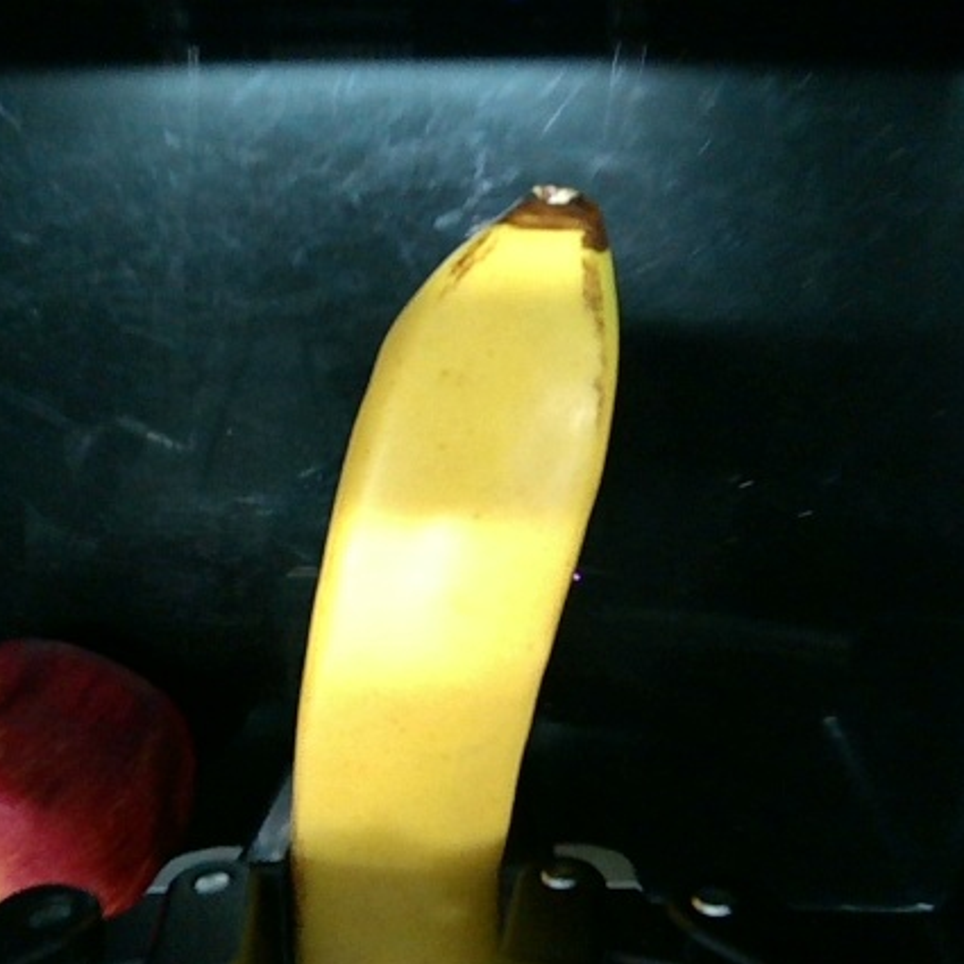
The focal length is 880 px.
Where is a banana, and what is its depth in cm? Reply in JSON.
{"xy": [484, 425], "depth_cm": 11.4}
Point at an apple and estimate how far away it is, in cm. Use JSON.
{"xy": [44, 765], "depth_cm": 17.4}
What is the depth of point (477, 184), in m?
0.175
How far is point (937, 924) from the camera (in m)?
0.224
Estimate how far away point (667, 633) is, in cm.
20.7
